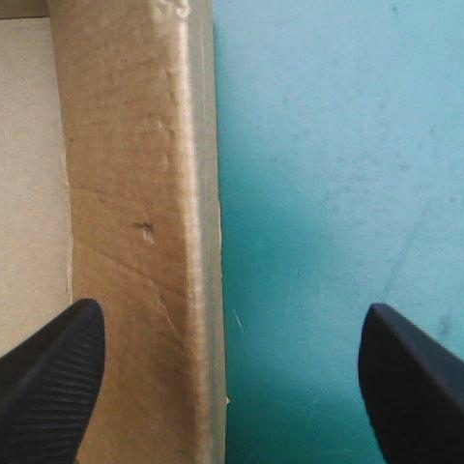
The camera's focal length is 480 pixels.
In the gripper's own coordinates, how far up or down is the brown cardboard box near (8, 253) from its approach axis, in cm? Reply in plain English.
You'd move 2.5 cm down.
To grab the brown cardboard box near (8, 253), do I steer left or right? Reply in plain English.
Left, judging by the image.
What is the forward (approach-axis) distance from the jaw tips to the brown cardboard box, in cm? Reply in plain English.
Looks like 9.8 cm.
